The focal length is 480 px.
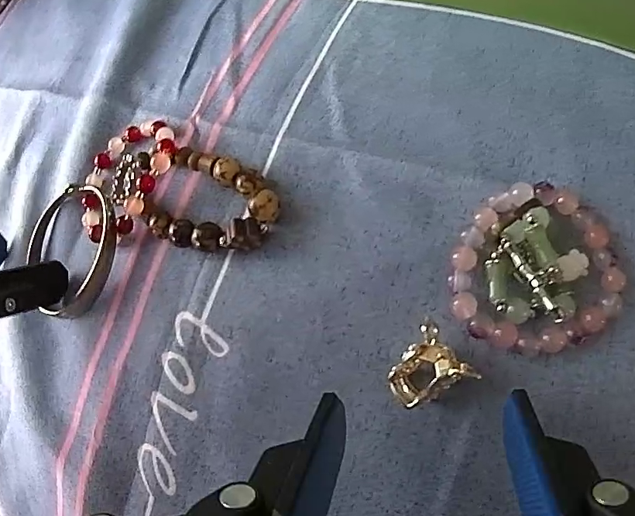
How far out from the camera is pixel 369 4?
0.198 m

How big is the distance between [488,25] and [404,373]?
0.148 meters

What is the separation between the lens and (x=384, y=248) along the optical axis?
0.155 meters

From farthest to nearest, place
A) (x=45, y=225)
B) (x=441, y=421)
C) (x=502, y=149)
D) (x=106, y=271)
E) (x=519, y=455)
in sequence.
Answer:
(x=45, y=225)
(x=106, y=271)
(x=502, y=149)
(x=441, y=421)
(x=519, y=455)

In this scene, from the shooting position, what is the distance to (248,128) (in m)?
0.190

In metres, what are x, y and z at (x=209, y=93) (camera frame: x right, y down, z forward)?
(-0.052, -0.074, 0.205)

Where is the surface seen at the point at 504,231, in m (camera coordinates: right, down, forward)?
(0.056, -0.008, 0.136)

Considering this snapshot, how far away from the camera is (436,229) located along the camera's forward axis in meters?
0.152

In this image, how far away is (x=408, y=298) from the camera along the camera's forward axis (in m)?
0.147

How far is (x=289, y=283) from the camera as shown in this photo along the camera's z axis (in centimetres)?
16.1

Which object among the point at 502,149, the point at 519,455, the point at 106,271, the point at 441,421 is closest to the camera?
the point at 519,455

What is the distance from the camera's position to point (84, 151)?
21.9 cm

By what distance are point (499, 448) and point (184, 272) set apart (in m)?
0.125

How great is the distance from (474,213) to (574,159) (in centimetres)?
4.3

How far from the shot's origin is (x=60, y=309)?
0.185 meters

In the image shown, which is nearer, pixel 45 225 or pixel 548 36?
pixel 548 36

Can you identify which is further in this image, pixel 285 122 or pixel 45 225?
pixel 45 225

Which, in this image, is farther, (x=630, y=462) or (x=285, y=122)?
(x=285, y=122)

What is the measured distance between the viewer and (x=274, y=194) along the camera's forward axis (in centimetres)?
17.4

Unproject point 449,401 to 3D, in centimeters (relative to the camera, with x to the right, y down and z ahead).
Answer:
(3.8, 4.3, 13.2)

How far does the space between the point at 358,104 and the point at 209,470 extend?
0.143 metres

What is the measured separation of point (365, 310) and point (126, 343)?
9.5 centimetres

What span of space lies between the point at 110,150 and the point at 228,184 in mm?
75
